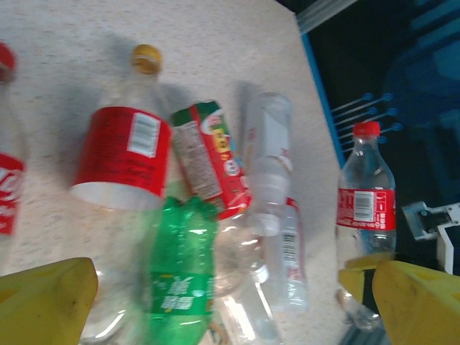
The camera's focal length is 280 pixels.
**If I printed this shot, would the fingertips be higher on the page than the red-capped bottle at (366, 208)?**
no

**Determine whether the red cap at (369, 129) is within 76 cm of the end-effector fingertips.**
yes

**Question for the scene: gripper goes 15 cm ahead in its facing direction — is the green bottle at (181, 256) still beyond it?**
no

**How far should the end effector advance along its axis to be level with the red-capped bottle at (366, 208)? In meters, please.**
around 0.198 m

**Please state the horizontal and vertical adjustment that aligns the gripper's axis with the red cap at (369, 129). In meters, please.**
right: 0.164 m, down: 0.034 m

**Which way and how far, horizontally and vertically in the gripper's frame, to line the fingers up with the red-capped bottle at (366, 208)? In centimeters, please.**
right: 15.0 cm, down: 10.7 cm

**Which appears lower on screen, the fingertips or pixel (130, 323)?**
pixel (130, 323)

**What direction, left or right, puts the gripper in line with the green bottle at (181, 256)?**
left

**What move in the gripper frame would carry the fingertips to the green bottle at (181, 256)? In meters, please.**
left: 0.044 m, down: 0.096 m, forward: 0.107 m

